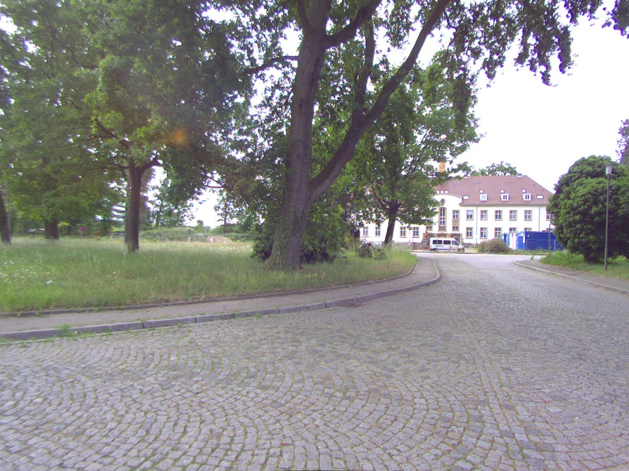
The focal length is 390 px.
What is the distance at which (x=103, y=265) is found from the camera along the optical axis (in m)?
13.5

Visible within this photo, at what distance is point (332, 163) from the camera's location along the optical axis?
50.3 feet

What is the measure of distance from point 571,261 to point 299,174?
19306 millimetres

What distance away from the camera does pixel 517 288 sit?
12715 millimetres

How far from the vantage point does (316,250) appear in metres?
21.6

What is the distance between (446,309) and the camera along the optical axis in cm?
888

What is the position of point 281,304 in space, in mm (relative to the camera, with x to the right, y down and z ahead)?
(-786, 1559, 9107)

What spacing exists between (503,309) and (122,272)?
10.8 m

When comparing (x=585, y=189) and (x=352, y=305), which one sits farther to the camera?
(x=585, y=189)

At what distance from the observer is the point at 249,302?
30.0 ft

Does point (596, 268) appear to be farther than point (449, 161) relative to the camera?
No

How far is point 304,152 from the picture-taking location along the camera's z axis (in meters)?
13.9

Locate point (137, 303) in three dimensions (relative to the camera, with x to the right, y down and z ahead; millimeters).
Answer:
(-3906, 1444, 8537)

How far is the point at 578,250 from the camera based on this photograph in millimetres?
26357

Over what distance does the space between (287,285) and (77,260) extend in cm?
946

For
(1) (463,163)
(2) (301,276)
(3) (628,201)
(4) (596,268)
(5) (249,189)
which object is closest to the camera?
(2) (301,276)

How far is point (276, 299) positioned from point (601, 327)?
6.68 meters

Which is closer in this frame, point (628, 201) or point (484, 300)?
point (484, 300)

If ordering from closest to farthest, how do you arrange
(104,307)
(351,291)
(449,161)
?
(104,307) → (351,291) → (449,161)

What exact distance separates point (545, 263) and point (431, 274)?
14.0 meters

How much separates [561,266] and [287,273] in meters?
19.1

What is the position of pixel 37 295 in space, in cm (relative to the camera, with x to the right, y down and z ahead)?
(-565, 118, 791)

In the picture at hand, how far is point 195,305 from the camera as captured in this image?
8.64 metres
